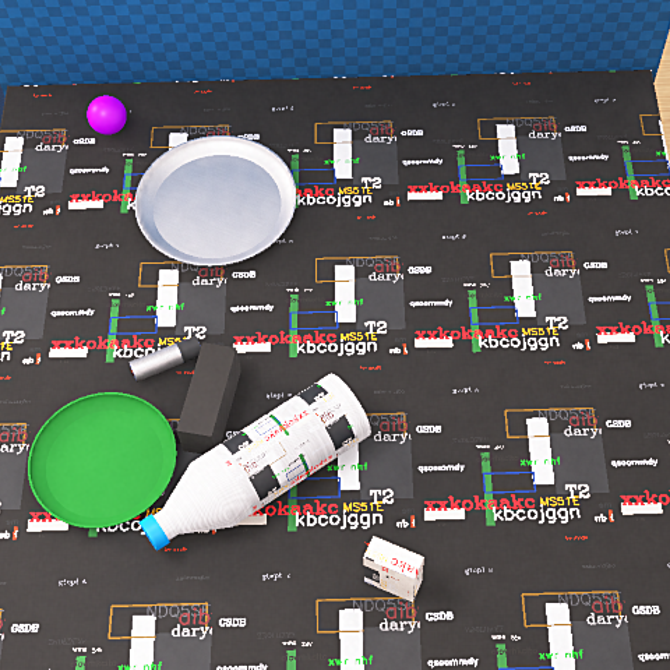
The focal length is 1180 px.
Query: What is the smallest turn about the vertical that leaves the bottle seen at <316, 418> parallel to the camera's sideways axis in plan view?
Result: about 35 degrees
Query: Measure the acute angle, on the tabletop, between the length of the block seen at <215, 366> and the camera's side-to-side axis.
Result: about 79 degrees
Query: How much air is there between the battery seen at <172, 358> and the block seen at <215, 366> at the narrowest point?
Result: about 0.8cm
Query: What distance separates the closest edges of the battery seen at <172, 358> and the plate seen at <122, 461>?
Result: about 1.9cm
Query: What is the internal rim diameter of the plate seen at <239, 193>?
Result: about 16.8cm
